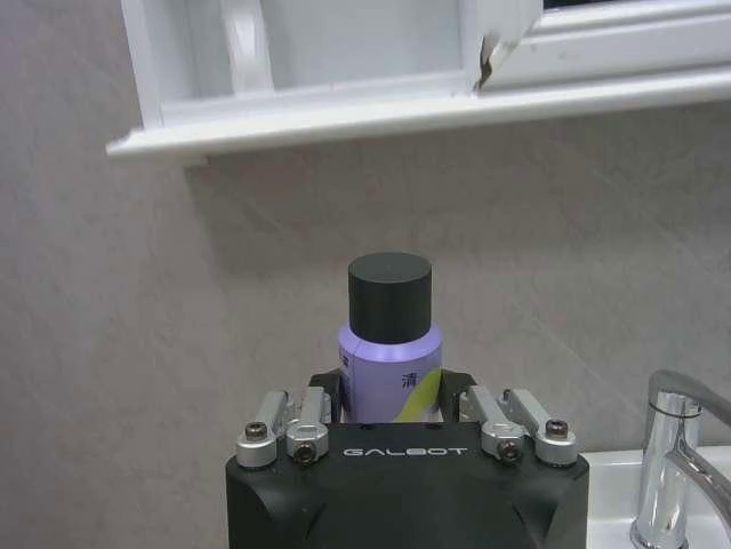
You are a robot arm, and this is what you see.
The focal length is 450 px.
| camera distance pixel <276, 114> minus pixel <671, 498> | -3.2in |
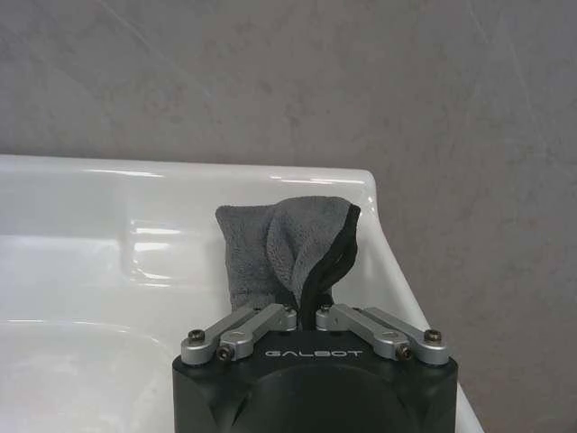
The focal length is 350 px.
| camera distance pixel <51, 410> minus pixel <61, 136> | -3.4in |
